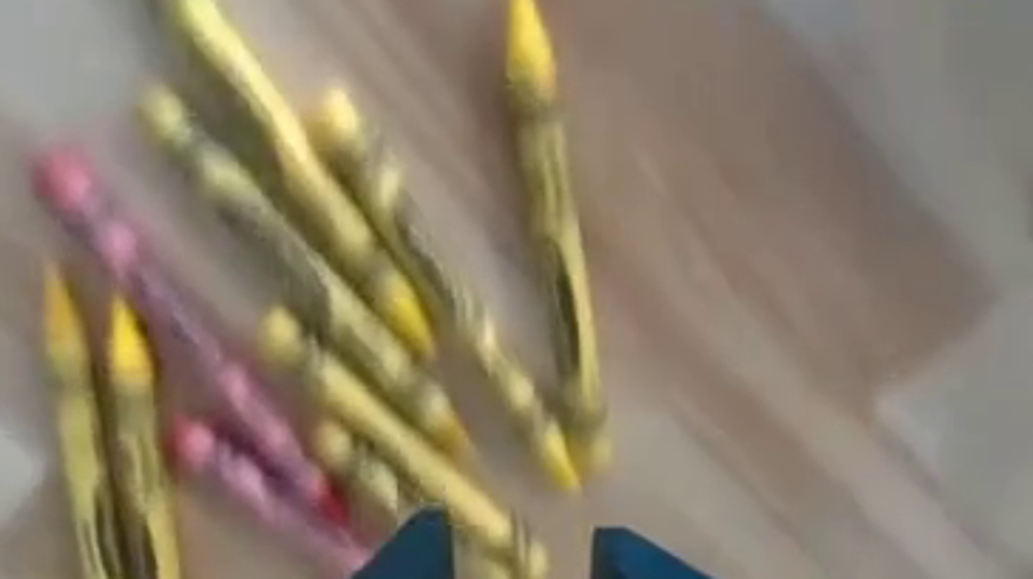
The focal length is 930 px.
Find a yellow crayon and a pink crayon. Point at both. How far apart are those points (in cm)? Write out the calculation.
Yellow crayon: at (324, 299), depth: about 18.4 cm
Pink crayon: at (66, 183), depth: about 17.5 cm
Offset in the image plane: about 5.3 cm
Depth offset = 18.4 - 17.5 = 0.9 cm
Distance = sqrt(offset in the image plane^2 + depth offset^2) = sqrt(5.3^2 + 0.9^2) = 5.4 cm
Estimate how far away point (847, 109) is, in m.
0.17
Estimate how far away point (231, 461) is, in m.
0.20
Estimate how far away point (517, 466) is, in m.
0.20
